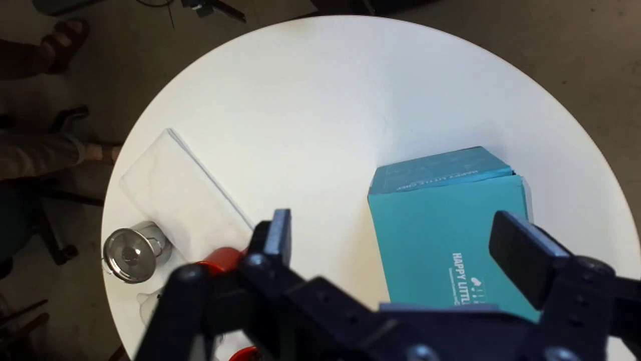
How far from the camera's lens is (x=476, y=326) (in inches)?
3.59

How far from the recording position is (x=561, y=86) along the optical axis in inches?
47.90

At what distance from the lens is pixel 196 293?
99mm

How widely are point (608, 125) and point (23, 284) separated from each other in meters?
2.672

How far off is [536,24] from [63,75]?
1848 mm

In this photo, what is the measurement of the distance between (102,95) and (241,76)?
1268 mm

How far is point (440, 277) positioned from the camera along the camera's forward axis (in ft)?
1.340

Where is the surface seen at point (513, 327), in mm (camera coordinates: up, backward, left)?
(-36, -91, -48)

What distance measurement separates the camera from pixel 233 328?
4.48 inches

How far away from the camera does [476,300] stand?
402mm

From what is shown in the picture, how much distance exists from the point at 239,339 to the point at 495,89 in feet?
1.990

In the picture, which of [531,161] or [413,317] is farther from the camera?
[531,161]

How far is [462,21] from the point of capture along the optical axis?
1236 millimetres

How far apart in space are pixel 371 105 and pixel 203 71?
282mm

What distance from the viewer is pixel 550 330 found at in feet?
0.264

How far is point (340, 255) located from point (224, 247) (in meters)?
0.205

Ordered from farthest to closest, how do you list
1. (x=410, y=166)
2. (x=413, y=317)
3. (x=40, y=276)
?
1. (x=40, y=276)
2. (x=410, y=166)
3. (x=413, y=317)

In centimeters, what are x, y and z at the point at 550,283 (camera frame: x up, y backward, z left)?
(-3.5, -12.4, -7.8)

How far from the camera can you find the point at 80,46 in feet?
5.037

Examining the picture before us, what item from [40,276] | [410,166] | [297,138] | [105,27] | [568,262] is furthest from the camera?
[40,276]

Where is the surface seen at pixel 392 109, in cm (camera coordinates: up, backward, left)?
(10.7, -55.4, -10.8)

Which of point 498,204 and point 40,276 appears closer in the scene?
point 498,204
